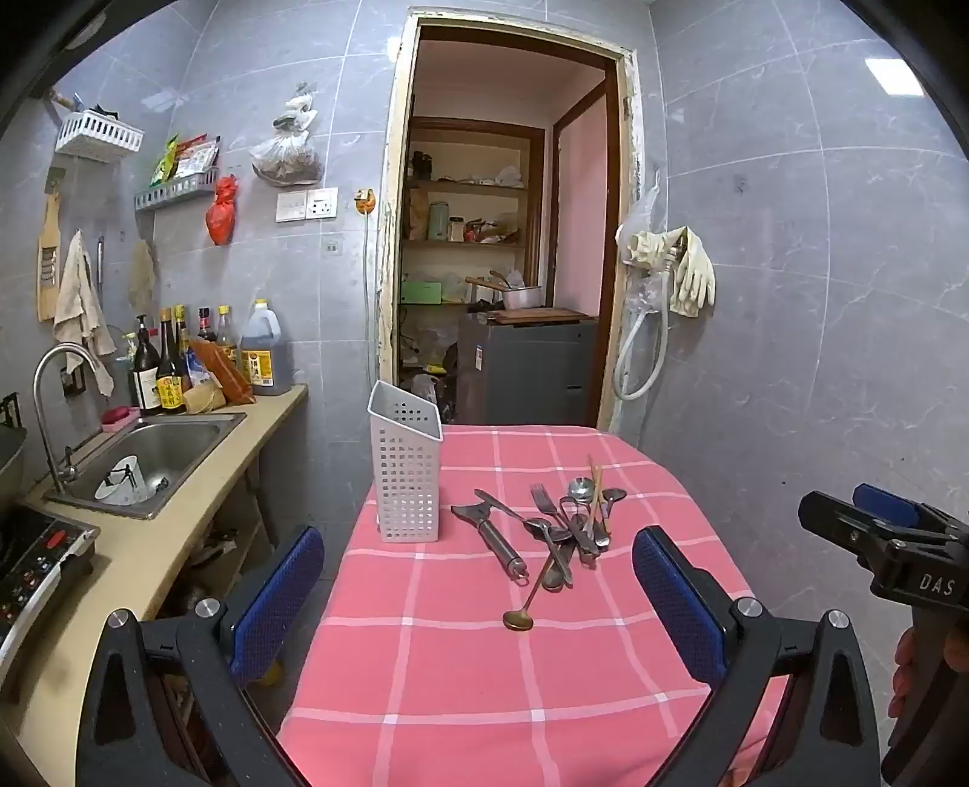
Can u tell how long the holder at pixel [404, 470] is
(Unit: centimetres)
19.2 centimetres

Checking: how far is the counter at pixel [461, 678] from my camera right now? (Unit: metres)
0.244 metres

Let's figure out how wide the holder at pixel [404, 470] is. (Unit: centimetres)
7.2 centimetres

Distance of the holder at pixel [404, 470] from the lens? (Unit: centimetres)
39.0 centimetres

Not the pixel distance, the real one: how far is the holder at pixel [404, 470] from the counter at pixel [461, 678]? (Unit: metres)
0.220 metres

